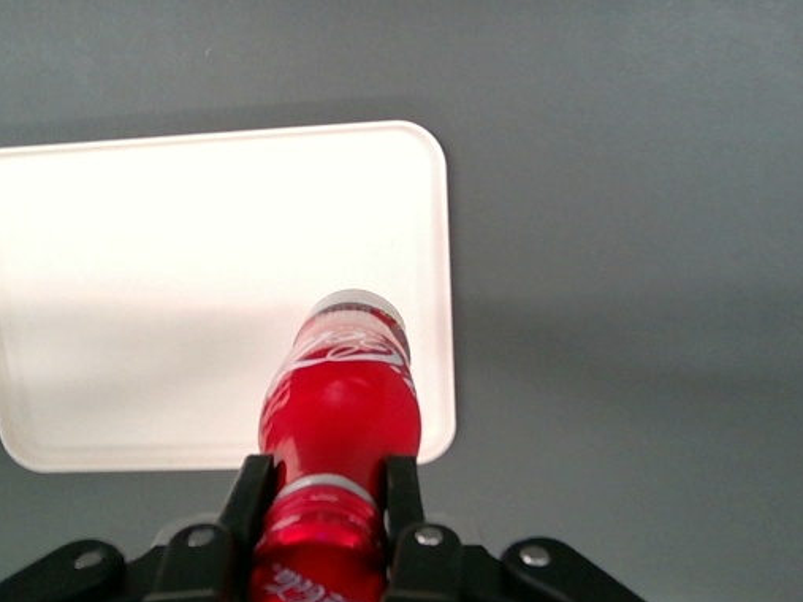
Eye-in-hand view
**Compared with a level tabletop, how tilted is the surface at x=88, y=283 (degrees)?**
0

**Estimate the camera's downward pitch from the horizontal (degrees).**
77

